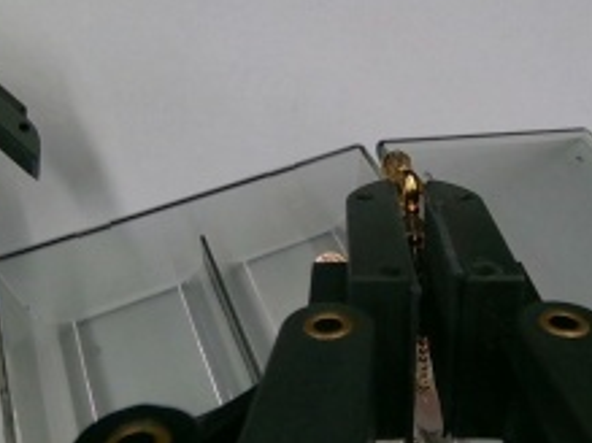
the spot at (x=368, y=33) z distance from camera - 319 millimeters
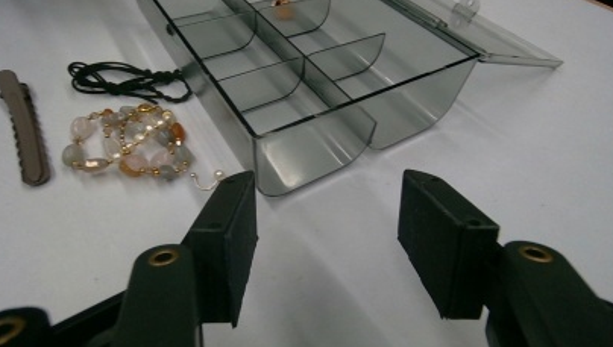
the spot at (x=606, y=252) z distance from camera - 150 millimeters
